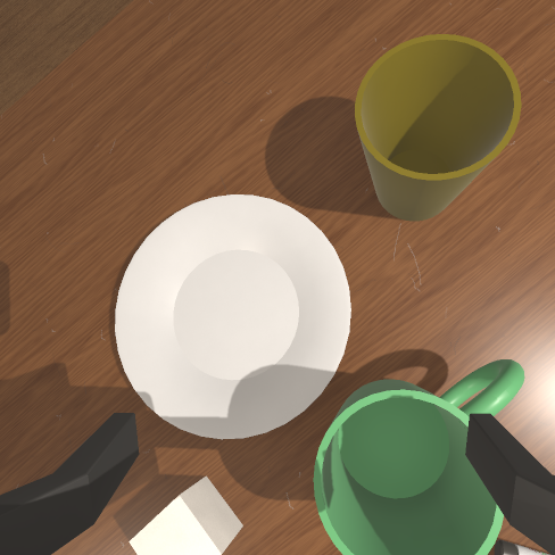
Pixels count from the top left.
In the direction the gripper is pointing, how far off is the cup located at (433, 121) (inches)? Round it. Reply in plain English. The axial distance from the jaws to the cup located at (433, 121) is 6 inches.
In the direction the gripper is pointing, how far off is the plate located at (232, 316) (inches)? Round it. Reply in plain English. The axial distance from the jaws to the plate located at (232, 316) is 6 inches.
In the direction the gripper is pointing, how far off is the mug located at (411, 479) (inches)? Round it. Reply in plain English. The axial distance from the jaws to the mug located at (411, 479) is 3 inches.
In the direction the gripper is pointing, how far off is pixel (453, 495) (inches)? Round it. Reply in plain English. The axial distance from the jaws to pixel (453, 495) is 2 inches.
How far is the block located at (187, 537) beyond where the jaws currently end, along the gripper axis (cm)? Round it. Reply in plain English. Counting only the direction the gripper points, the block located at (187, 537) is ahead of the jaw tips by 7 centimeters.
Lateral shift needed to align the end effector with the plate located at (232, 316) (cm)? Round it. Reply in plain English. The lateral shift required before the jaws line up with the plate located at (232, 316) is 5 centimeters to the left.
